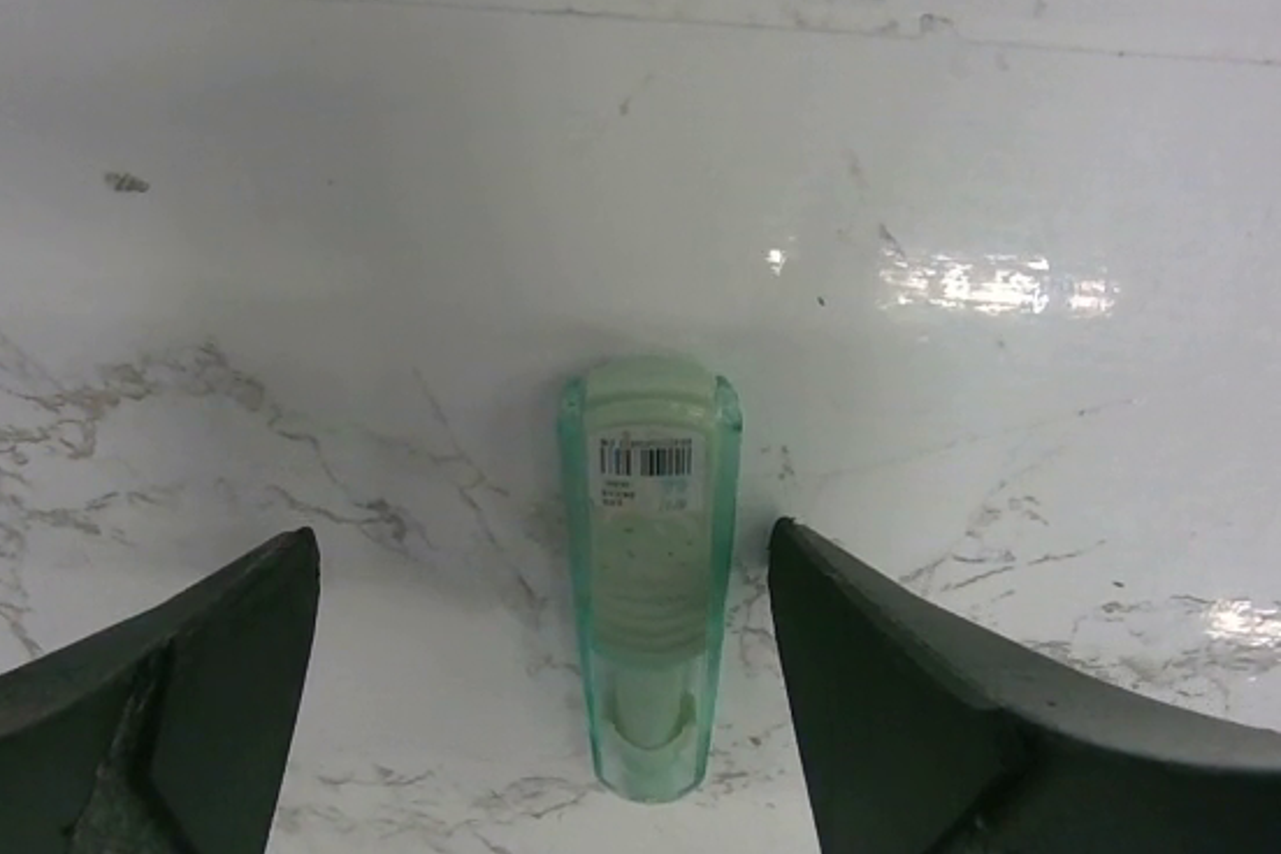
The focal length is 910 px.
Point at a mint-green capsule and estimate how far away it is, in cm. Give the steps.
Pixel: (650, 579)
Edges: (572, 580), (727, 580)
Size in the image = 727 - 572 = 155 px
Actual size ≈ 2.5 cm
Depth = focal length × actual size / size in the image = 910 × 2.5 / 155 = 14.7 cm
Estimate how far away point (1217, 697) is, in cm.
15.6
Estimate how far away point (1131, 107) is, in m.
0.12
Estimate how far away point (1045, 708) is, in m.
0.07
